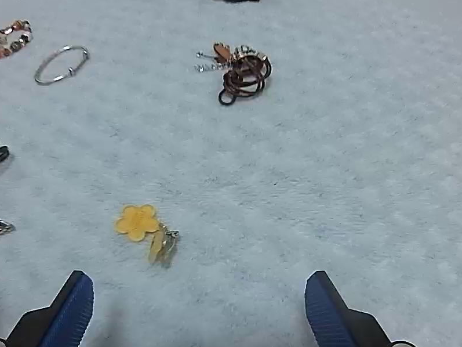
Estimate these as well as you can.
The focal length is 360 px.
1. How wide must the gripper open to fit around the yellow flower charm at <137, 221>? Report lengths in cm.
2.2
